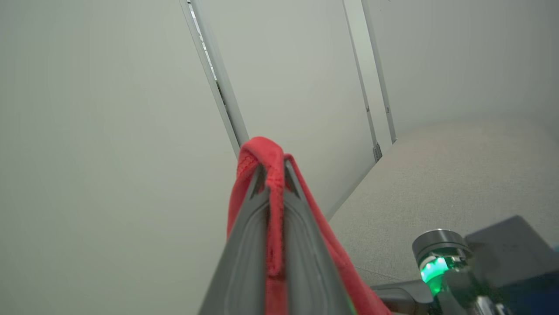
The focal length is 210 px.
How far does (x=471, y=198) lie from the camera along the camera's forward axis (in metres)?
0.503

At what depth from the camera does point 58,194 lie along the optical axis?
0.401 meters

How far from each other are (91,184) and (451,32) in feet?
4.453

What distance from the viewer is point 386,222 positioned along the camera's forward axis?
52.8 cm

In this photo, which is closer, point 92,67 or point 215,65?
point 92,67

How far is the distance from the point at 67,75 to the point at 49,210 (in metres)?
0.274

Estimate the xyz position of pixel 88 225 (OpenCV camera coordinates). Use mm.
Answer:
(-405, 158, 432)

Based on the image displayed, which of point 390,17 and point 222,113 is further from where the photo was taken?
point 390,17

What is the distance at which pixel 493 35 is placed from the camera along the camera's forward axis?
81.3 cm

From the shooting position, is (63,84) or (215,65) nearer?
(63,84)

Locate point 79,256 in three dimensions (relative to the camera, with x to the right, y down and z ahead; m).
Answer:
(-0.415, 0.219, 0.416)

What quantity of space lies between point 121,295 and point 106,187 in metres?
0.248

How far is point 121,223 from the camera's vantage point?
1.555ft

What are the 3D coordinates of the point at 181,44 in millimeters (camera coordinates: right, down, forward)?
(-275, -296, 587)

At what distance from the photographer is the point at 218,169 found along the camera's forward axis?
2.155 ft

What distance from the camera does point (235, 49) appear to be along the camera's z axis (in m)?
0.647

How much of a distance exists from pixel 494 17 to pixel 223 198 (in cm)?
124.1

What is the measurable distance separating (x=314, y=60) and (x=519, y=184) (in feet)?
2.550

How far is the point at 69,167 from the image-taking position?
0.416m

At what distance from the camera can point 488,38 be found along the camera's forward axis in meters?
0.824

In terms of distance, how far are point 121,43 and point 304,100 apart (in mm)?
612

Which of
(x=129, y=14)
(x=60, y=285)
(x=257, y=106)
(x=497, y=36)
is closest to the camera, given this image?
(x=60, y=285)

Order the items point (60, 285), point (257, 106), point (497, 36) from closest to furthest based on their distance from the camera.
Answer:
point (60, 285) → point (257, 106) → point (497, 36)
